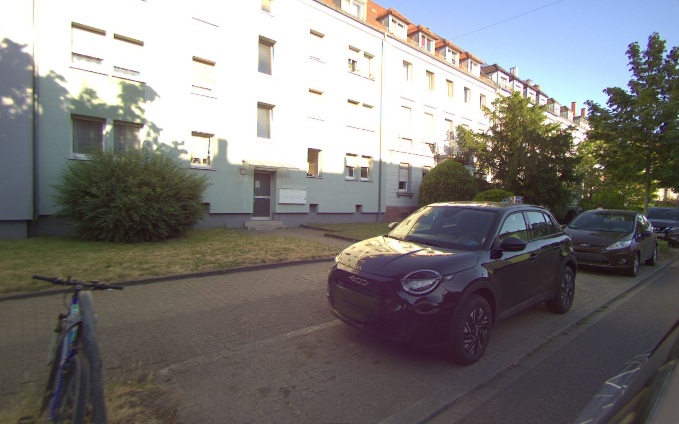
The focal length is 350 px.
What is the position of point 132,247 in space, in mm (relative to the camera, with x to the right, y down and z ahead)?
(-4793, 902, 8324)

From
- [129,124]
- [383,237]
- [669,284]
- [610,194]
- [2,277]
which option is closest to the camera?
[383,237]

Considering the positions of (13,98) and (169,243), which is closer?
(169,243)

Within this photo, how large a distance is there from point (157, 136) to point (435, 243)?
1169 cm

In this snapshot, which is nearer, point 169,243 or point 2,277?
point 2,277

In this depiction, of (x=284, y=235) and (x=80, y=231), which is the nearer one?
(x=80, y=231)

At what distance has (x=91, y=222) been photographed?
9.37 meters

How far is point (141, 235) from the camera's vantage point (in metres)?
9.53

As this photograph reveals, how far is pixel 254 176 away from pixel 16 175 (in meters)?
7.85

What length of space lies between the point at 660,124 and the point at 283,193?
13.6 metres

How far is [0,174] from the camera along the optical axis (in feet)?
31.8

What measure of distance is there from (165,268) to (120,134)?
806cm

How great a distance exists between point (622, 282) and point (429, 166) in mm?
17072

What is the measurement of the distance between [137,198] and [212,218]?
16.2ft

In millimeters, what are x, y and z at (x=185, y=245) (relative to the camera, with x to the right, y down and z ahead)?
(-3836, 921, 9000)

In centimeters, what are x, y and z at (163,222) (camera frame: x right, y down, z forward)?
(-469, 38, 962)

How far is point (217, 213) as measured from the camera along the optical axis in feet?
46.5

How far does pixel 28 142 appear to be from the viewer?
10044 mm

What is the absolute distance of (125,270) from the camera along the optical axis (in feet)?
20.6

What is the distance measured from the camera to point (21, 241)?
8.95 metres

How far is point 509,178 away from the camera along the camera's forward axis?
68.4ft

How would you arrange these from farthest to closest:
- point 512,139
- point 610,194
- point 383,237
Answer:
point 610,194
point 512,139
point 383,237

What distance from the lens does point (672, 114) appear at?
10.5 metres
